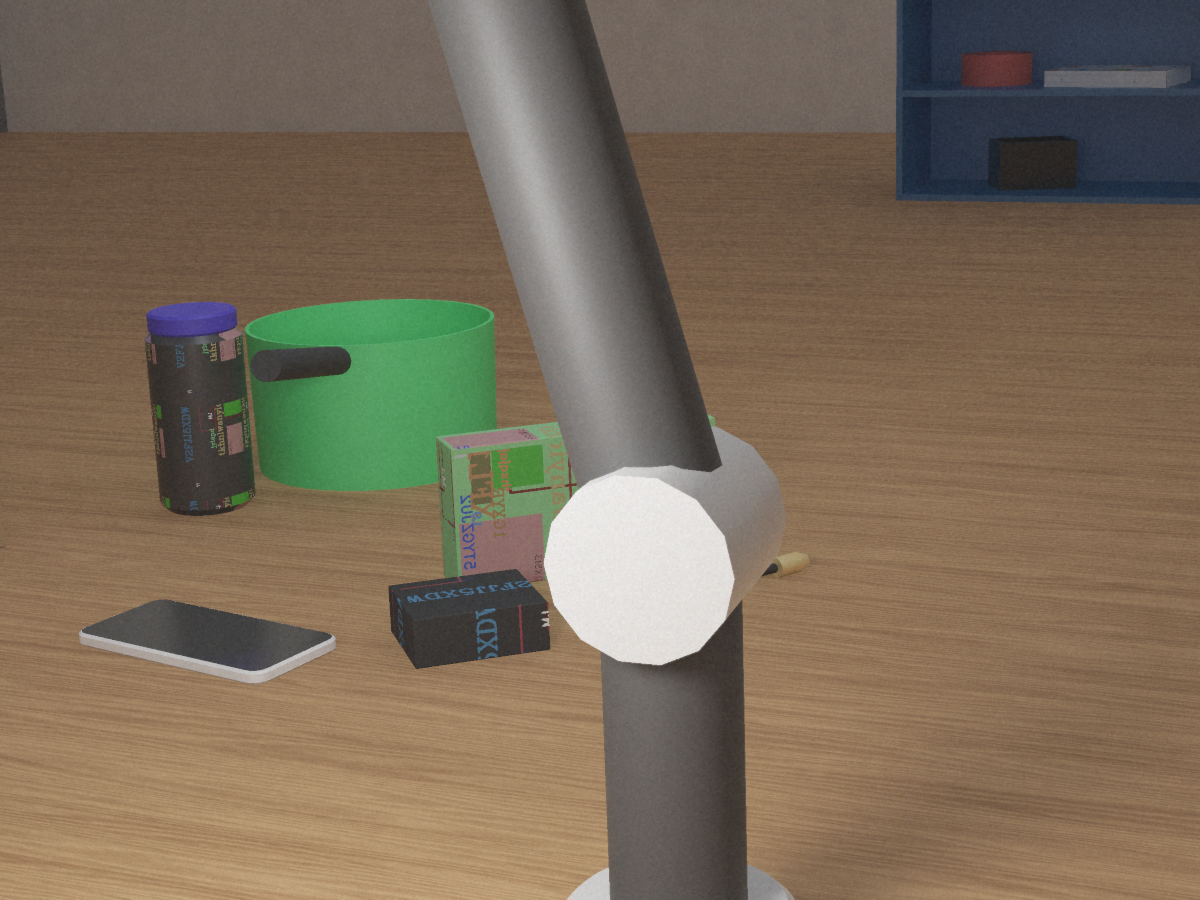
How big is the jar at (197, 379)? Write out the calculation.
Actual span ≈ 15.7 cm
Opposite edges: (190, 303), (210, 514)
Span in pixels = √((210 - 190)² + (514 - 303)²) = 212 px
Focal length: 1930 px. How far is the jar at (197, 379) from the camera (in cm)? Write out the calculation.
Distance = focal length × actual span / span in pixels = 1930 × 15.7 / 212 = 142.9 cm
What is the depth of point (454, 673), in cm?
110.5
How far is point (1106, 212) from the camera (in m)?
2.837
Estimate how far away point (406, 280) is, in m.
2.464
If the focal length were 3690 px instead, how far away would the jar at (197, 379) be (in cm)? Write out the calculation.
Distance = focal length × actual span / span in pixels = 3690 × 15.7 / 212 = 273.3 cm
